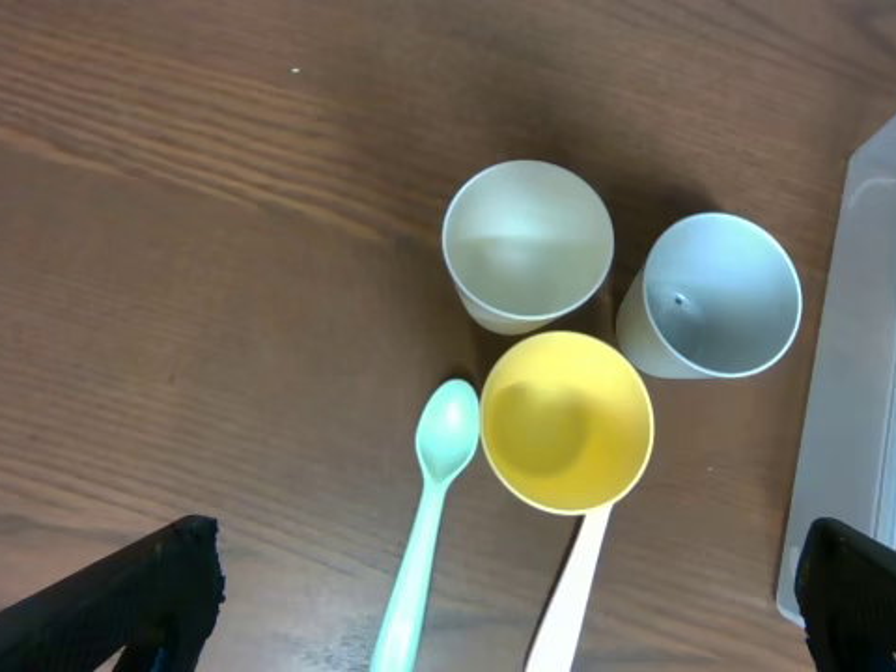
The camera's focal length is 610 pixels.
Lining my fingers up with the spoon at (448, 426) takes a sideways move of 2.7 cm to the left.
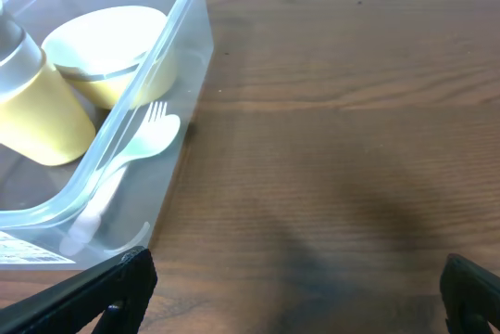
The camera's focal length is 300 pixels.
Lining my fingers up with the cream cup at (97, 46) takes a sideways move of 20.8 cm to the left.
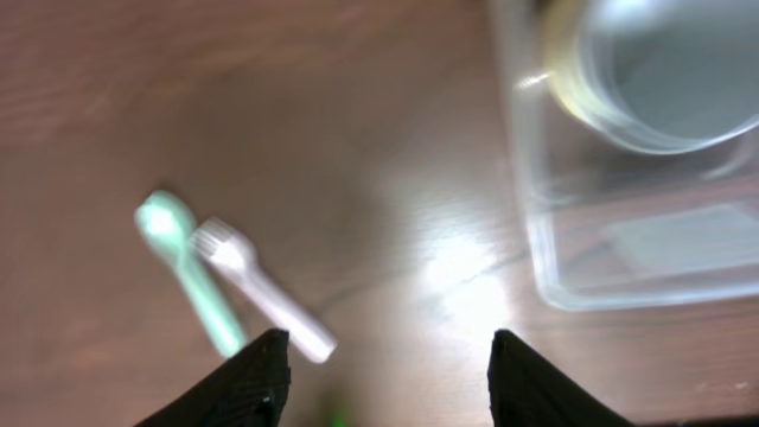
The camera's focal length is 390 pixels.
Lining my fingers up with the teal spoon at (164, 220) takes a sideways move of 18.3 cm to the left.
